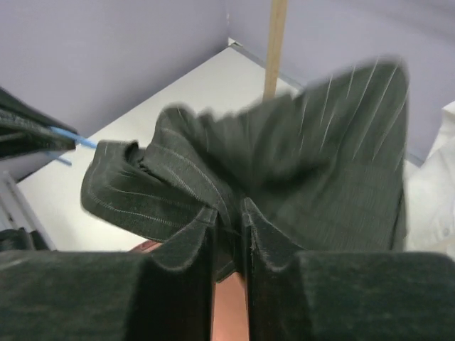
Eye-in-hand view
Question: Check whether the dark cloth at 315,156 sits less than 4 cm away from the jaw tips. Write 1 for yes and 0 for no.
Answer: 0

